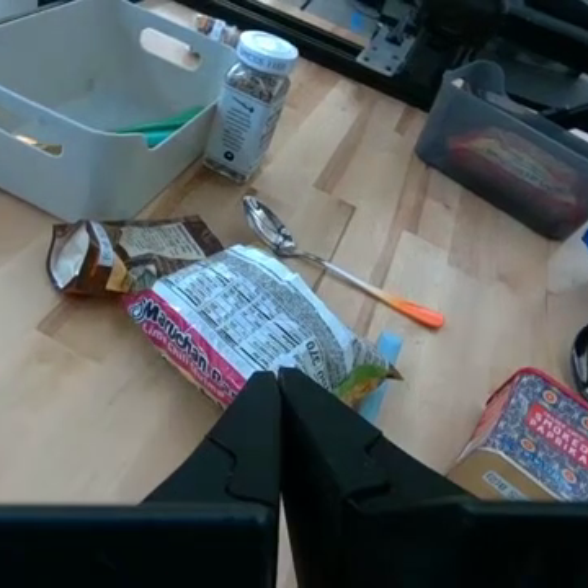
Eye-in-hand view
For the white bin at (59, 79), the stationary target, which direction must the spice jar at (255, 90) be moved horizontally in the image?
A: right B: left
B: left
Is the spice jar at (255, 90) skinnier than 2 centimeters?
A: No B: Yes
A: No
